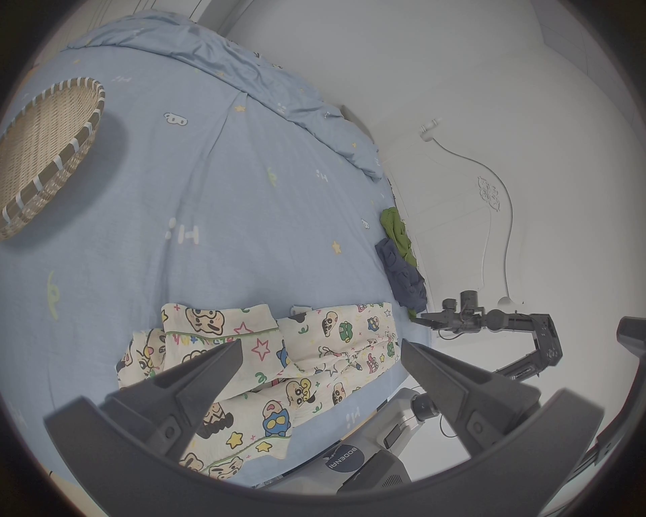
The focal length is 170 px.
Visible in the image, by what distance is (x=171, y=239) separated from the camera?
183mm

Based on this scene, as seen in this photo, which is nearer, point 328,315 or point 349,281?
point 328,315

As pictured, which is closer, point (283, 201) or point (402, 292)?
point (283, 201)

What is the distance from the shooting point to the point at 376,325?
442mm

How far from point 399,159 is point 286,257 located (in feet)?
4.226

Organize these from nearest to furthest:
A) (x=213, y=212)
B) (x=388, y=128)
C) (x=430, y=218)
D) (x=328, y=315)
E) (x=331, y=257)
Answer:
(x=213, y=212)
(x=328, y=315)
(x=331, y=257)
(x=430, y=218)
(x=388, y=128)

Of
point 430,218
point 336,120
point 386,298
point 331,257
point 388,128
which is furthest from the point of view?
point 388,128

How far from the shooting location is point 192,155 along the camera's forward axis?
22.9 cm

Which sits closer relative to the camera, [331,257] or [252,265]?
[252,265]

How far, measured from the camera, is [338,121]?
67.2cm

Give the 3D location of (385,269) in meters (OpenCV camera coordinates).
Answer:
(0.226, 0.038, 0.602)

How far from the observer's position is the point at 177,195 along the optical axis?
20.0cm

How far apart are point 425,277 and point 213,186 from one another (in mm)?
1047

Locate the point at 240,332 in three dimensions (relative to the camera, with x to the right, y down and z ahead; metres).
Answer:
(-0.103, 0.093, 0.197)

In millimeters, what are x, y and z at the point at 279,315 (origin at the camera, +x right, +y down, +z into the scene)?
(-69, 91, 269)

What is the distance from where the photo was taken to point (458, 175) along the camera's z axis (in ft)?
2.707

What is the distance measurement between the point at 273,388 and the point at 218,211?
26.9 cm

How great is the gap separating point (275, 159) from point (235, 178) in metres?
0.140

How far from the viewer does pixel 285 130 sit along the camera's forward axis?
0.459 meters

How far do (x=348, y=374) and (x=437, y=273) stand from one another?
0.843m

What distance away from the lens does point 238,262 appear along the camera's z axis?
0.808 feet

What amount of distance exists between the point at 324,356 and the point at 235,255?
211 mm

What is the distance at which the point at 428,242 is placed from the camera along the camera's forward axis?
0.928 m
